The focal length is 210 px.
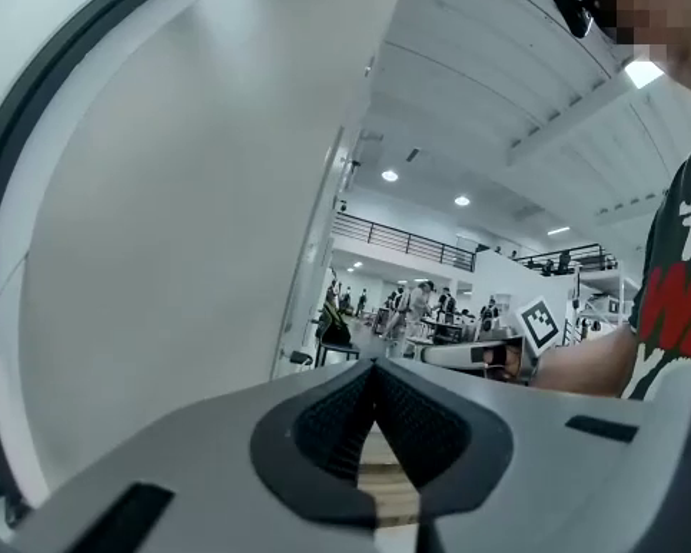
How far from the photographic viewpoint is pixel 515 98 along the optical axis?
1.039 m

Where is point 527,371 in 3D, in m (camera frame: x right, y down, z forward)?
(0.219, 0.124, 0.204)

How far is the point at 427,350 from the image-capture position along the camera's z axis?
0.244 meters

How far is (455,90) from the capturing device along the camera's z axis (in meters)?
1.221

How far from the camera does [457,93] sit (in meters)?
1.238

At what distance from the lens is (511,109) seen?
1154 millimetres

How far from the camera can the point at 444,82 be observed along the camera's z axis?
1181 millimetres

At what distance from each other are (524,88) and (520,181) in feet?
3.407

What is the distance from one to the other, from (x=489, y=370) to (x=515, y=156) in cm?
227.5

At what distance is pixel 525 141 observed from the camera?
1.349m

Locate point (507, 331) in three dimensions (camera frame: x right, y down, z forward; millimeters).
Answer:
(211, 77, 238)

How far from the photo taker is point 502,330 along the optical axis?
0.800 feet

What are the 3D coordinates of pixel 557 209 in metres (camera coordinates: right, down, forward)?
(2.541, -0.761, 1.818)

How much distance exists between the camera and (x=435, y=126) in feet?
5.206
